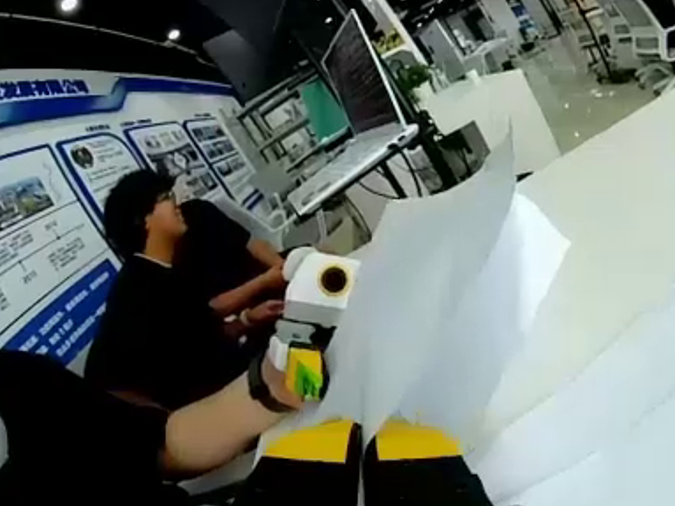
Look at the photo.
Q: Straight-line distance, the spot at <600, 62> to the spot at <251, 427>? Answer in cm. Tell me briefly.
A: Taking depth into account, the spot at <600, 62> and the spot at <251, 427> are 478.2 centimetres apart.
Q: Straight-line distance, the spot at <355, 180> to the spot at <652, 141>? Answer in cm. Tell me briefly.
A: Taking depth into account, the spot at <355, 180> and the spot at <652, 141> are 48.7 centimetres apart.
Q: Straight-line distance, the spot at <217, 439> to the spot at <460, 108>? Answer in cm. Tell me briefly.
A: Taking depth into account, the spot at <217, 439> and the spot at <460, 108> are 181.9 centimetres apart.
